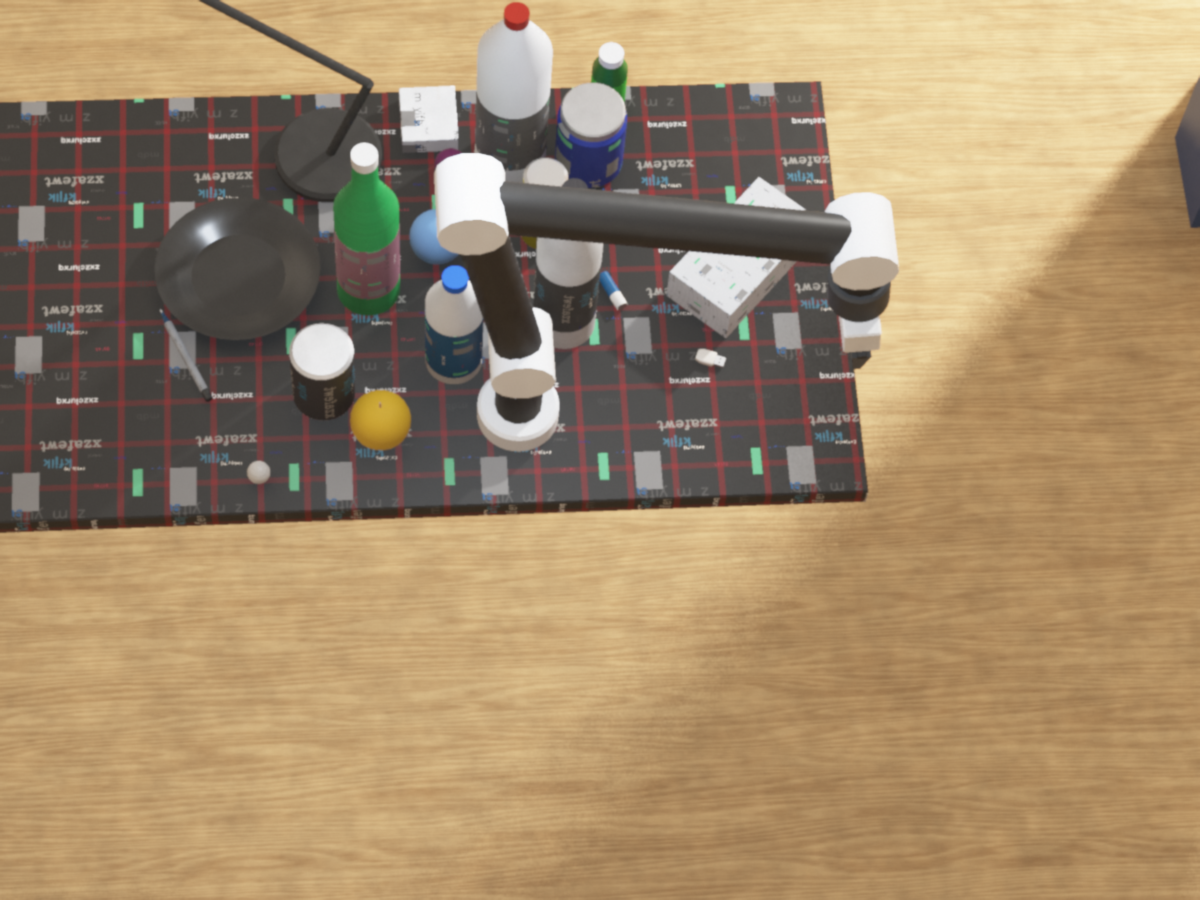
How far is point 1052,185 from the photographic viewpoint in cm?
485.7

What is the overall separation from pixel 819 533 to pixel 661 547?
0.775 feet

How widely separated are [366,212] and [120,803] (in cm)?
117.3

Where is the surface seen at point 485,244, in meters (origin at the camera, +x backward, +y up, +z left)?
(-3.220, 0.215, 0.120)

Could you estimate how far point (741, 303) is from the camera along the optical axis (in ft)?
12.072

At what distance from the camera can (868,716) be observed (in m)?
4.432

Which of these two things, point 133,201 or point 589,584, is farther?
point 589,584

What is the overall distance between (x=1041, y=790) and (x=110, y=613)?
4.456 feet

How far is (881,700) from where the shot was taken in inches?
174.97

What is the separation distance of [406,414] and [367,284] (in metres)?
0.169

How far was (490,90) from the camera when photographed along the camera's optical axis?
11.901 feet

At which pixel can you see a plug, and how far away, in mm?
(710,358), 3699 mm

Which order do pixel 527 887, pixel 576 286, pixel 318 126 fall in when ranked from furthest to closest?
pixel 527 887 > pixel 318 126 > pixel 576 286

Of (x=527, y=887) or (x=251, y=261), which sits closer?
(x=251, y=261)

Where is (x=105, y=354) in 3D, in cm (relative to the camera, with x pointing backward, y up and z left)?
(-366.9, 11.4, 58.8)

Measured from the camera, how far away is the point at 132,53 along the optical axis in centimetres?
488.1

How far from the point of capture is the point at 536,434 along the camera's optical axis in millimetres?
3612

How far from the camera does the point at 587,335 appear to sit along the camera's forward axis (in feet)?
12.142

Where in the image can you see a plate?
[237,268]
